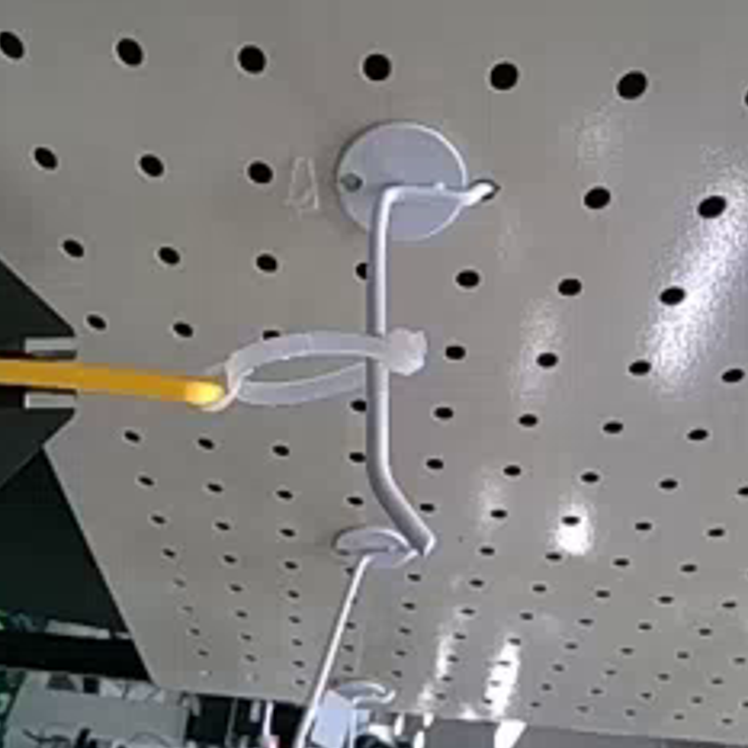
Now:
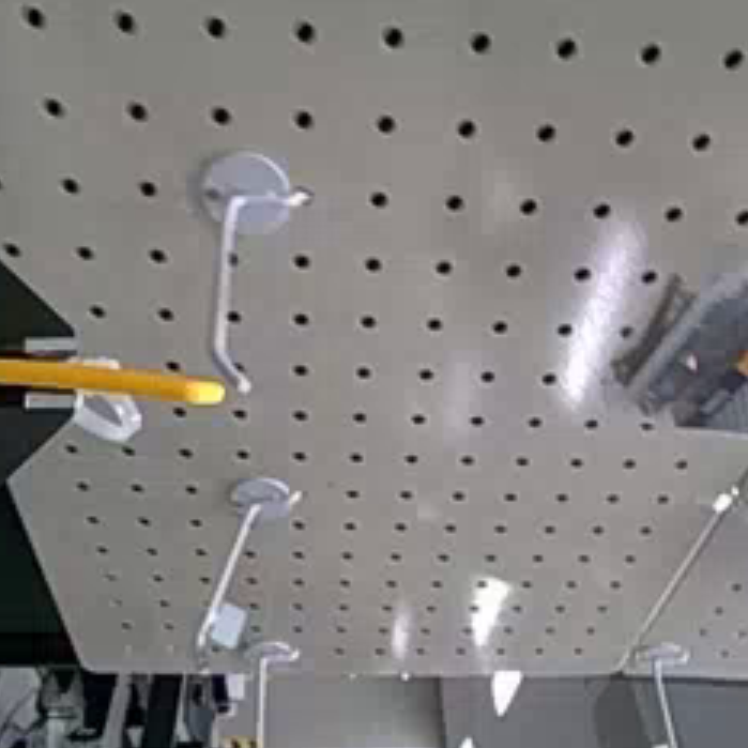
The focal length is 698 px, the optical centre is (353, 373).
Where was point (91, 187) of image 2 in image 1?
[179, 169]
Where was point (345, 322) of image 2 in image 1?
[516, 359]
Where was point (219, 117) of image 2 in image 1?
[375, 69]
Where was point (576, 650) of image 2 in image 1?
[724, 719]
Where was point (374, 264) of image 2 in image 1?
[570, 287]
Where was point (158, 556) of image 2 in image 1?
[243, 593]
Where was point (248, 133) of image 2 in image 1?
[416, 94]
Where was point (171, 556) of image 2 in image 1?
[259, 594]
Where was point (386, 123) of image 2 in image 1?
[634, 83]
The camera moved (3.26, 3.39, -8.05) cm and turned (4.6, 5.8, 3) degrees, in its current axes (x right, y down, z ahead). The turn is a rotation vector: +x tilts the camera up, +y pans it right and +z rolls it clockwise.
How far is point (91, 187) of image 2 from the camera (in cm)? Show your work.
In image 1: (179, 169)
Lens distortion: small
With the camera's turn undone = (179, 169) rotated by (-4.6, -5.8, -3) degrees = (97, 234)
Shift in y = 234 − 187 = 47 px
Pixels from centre = 234 − 373 = -139 px
Depth = (focal length × move down − pixels from centre × move ahead) / shift = (698 × 3.39 − (-139) × (-8.05)) / 47 = (2366.22 − 1118.95) / 47 = 1247.27 / 47 = 26.5 cm
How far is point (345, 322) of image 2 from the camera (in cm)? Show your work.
In image 1: (516, 359)
Lens distortion: small
With the camera's turn undone = (516, 359) rotated by (-4.6, -5.8, -3) degrees = (444, 408)
Shift in x = 444 − 345 = 99 px
Pixels from centre = 444 − 353 = 91 px
Depth = (focal length × move right − pixels from centre × move ahead) / shift = (698 × 3.26 − 91 × (-8.05)) / 99 = (2275.48 − (-732.55)) / 99 = 3008.03 / 99 = 30.4 cm
